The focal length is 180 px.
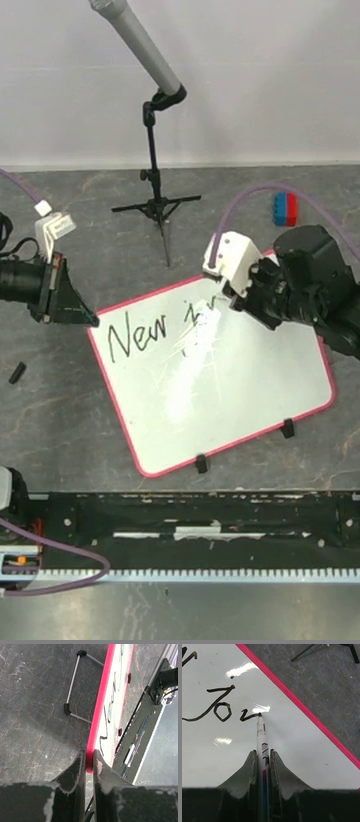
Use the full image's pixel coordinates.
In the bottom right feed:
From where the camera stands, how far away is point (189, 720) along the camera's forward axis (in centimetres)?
20.4

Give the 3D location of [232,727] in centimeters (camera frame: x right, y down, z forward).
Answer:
(-4.3, -0.6, 20.1)

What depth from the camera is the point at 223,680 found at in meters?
0.18

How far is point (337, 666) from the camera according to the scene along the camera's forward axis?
17.73 inches

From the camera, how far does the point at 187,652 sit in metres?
0.17

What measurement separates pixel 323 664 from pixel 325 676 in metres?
0.03

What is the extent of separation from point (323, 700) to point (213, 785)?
1.023 feet

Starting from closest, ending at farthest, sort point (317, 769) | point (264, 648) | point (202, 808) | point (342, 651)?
1. point (202, 808)
2. point (317, 769)
3. point (264, 648)
4. point (342, 651)

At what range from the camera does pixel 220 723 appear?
0.20 metres

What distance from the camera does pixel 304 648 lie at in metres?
0.42

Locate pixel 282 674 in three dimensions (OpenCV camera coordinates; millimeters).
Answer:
(25, -127, 399)

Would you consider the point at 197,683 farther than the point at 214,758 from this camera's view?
No

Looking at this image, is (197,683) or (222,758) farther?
(222,758)

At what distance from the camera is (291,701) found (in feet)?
0.59

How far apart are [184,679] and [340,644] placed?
394mm

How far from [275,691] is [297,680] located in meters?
0.25

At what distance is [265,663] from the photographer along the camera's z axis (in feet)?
1.27
